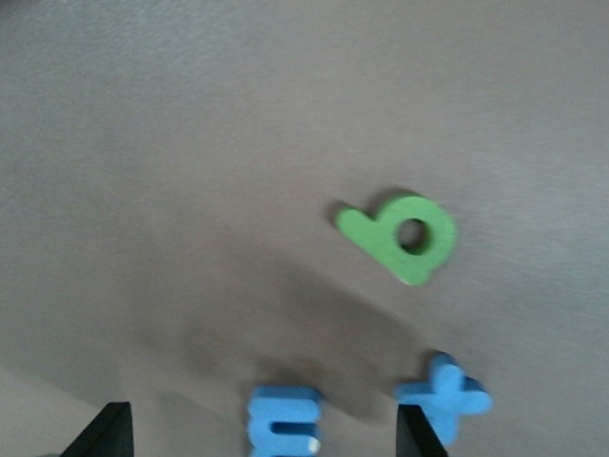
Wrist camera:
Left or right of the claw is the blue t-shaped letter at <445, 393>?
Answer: Right
